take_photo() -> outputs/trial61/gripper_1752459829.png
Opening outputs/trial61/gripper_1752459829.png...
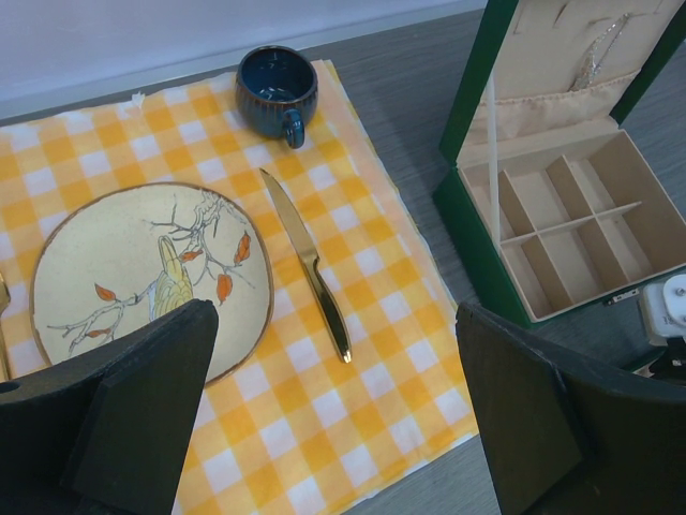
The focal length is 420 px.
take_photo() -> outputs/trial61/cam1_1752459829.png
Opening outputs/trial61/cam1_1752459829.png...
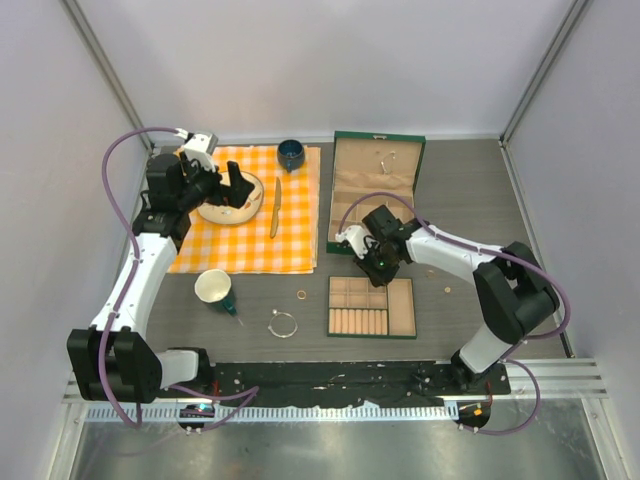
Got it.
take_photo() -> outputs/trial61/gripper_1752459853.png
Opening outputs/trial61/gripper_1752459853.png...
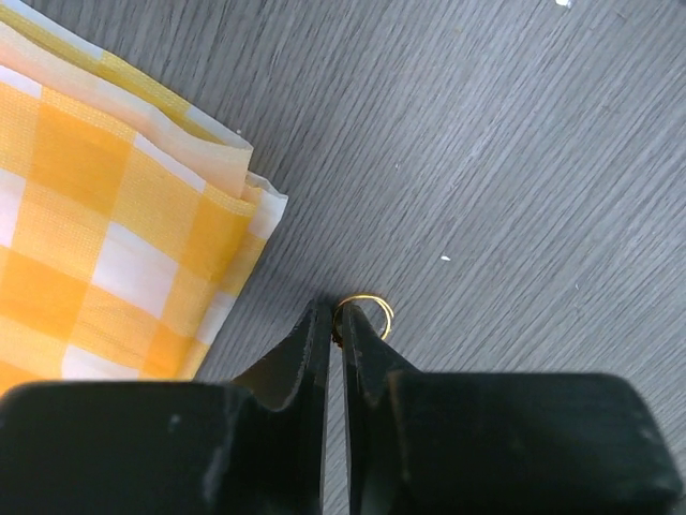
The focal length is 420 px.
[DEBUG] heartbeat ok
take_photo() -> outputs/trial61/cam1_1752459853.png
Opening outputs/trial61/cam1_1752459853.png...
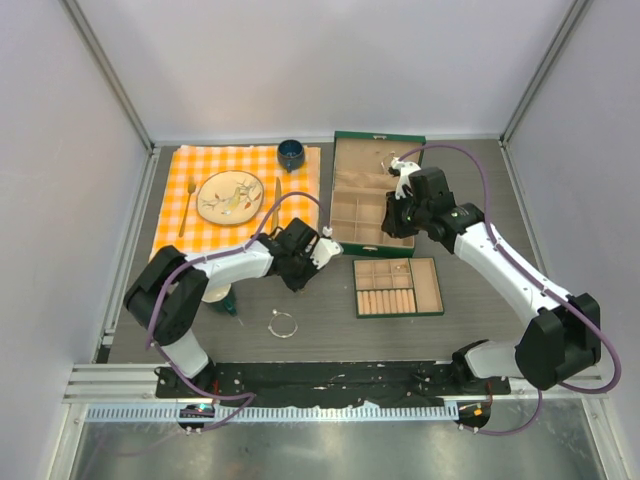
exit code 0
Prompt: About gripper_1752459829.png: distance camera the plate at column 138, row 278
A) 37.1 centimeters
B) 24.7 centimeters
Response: A)

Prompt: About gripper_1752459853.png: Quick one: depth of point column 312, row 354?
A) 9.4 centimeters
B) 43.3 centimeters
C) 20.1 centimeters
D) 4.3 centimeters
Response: A)

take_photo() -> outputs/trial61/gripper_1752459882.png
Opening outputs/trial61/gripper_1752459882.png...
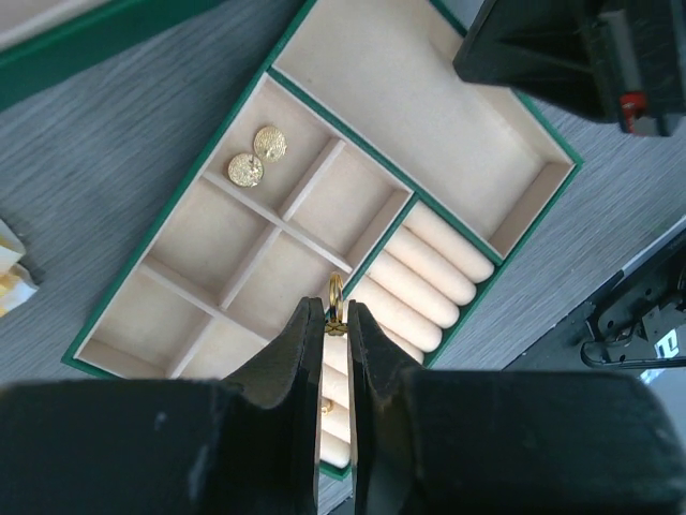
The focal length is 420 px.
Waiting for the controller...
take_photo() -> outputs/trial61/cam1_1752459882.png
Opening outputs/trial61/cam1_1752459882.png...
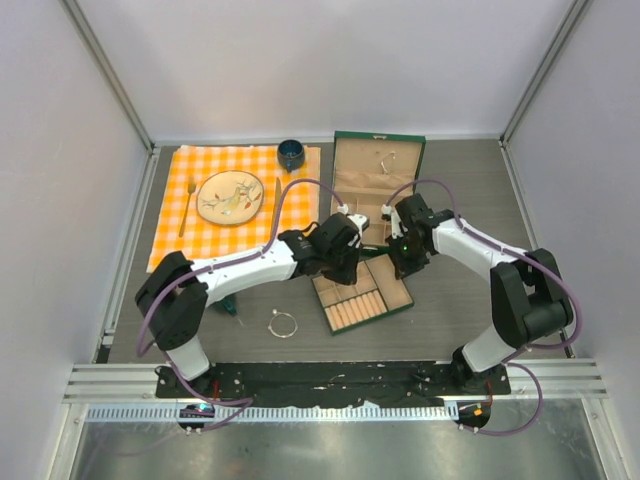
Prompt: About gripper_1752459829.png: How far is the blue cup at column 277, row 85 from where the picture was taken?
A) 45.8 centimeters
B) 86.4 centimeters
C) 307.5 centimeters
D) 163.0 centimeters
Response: A)

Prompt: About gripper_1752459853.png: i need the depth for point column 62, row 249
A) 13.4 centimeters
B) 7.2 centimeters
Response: A)

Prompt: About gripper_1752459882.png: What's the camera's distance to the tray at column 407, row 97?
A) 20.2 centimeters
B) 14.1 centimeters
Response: A)

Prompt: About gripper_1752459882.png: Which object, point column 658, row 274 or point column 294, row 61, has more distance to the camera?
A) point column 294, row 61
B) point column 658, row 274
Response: B)

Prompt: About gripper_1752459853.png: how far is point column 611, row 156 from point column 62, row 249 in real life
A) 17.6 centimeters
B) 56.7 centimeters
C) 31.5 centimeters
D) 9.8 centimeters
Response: A)

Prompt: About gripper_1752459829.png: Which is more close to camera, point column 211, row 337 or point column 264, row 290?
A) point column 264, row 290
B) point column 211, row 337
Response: B)

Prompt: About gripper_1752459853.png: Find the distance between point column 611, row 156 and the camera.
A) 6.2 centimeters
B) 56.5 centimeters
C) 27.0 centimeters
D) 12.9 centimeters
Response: D)

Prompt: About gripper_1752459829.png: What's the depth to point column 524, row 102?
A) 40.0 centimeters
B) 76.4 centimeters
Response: A)

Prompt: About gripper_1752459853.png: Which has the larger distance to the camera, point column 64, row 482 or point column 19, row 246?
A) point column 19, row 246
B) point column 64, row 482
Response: A)

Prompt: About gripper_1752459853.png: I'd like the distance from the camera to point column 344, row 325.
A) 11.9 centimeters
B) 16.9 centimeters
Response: A)

